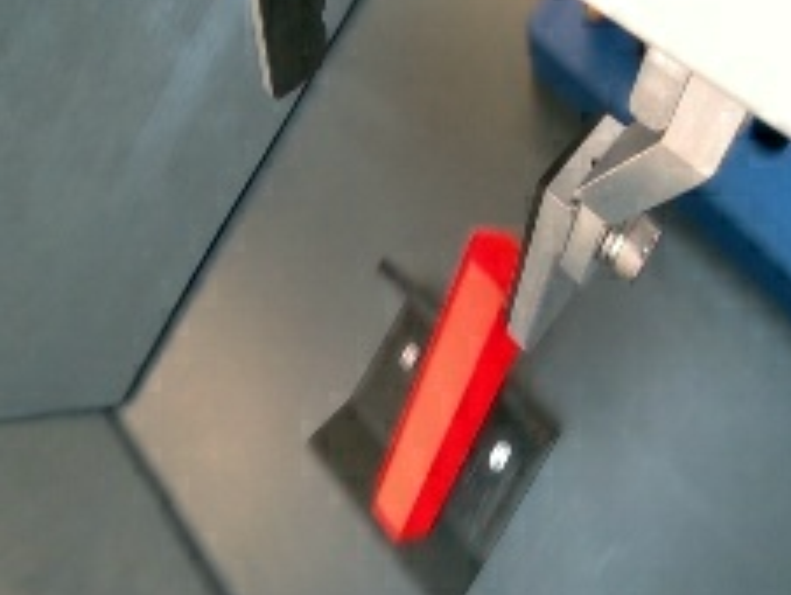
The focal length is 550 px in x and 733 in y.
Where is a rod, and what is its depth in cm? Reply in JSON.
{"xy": [456, 386], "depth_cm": 27.3}
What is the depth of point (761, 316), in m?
0.313
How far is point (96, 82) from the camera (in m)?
0.396
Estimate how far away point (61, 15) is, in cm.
38.2
